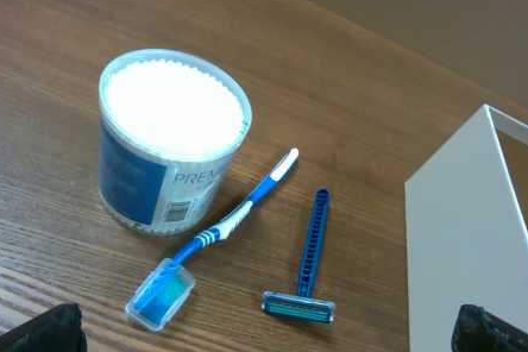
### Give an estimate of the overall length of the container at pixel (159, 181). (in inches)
About 4.3 inches, I think.

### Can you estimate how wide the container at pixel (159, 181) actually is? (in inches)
About 2.8 inches.

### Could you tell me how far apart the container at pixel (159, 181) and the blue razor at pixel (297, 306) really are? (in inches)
I get 4.4 inches.

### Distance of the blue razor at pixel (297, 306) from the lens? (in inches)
It's about 9.3 inches away.

